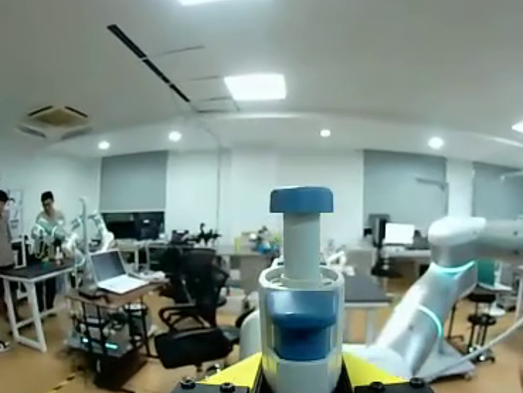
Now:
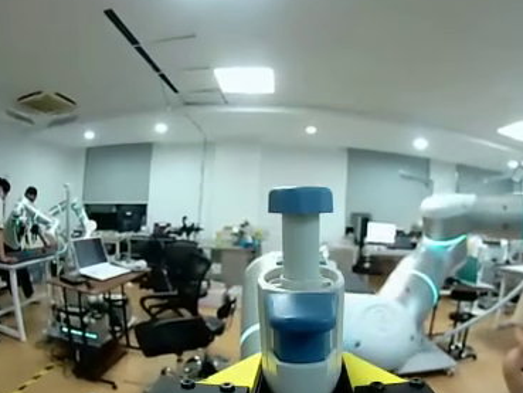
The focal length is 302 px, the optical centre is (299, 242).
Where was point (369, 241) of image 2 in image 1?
[387, 243]
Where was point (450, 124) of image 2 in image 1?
[464, 122]
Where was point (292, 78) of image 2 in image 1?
[302, 83]
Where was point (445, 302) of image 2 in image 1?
[464, 303]
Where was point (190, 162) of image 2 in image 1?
[206, 168]
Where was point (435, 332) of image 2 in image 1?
[454, 335]
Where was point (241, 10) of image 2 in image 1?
[246, 19]
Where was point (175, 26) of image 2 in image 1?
[180, 37]
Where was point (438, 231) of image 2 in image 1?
[446, 259]
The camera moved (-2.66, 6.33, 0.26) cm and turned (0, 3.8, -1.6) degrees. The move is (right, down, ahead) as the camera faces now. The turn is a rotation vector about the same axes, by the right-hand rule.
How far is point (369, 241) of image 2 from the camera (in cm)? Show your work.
In image 1: (387, 243)
Lens distortion: small
Corrected for the turn = (387, 243) rotated by (0, -3.8, 1.6) degrees = (366, 245)
Shift in y = 245 - 241 = 4 px, too small to triangulate
Depth: about 531.8 cm
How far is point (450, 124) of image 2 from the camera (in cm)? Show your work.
In image 1: (464, 122)
Lens distortion: too large to triangulate
Depth: about 363.7 cm
